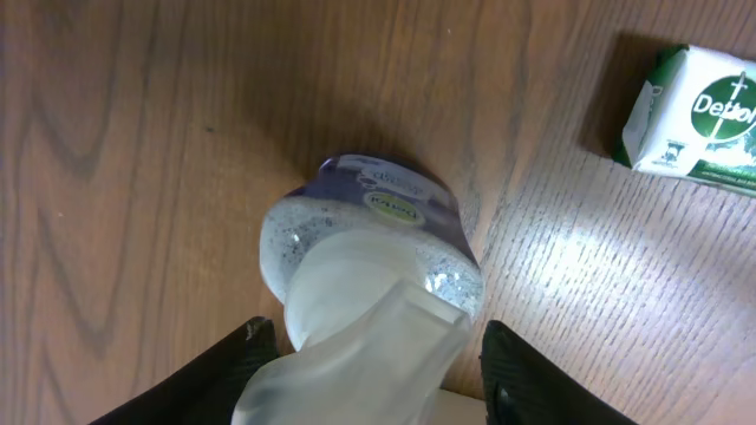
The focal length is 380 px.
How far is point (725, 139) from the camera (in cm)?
16.7
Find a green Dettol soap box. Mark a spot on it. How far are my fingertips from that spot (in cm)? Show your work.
Where the fingertips would meet: pixel (373, 351), depth ~ 9.5 cm
Green Dettol soap box: pixel (689, 131), depth ~ 16.7 cm
Ahead = object depth - fingertip depth = 16.7 - 9.5 = 7.2 cm
Right of the fingertips ~ 13.9 cm
Down from the fingertips ~ -7.0 cm
Straight-line distance = sqrt(ahead**2 + right**2 + down**2) = sqrt(7.2**2 + 13.9**2 + (-7.0)**2) = 17.1 cm
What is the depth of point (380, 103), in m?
0.21
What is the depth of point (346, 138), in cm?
21.4
